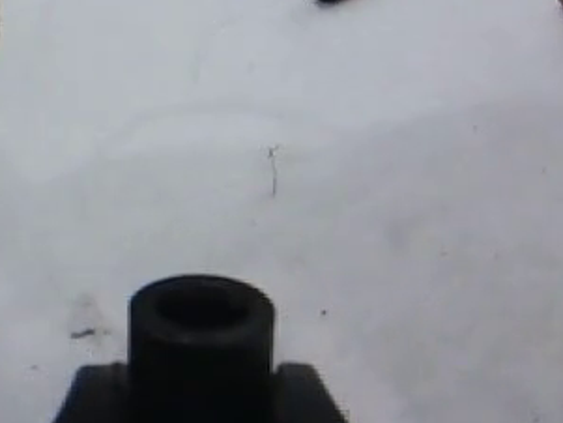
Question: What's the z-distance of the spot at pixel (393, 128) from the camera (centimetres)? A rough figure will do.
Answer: 33 cm

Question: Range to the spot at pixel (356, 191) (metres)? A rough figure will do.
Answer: 0.31 m

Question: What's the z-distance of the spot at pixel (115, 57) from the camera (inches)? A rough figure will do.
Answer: 16 in

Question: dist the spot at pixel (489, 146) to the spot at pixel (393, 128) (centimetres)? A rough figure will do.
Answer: 3 cm

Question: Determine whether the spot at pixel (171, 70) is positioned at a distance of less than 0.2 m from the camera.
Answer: No

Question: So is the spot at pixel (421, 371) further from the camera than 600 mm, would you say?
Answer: No

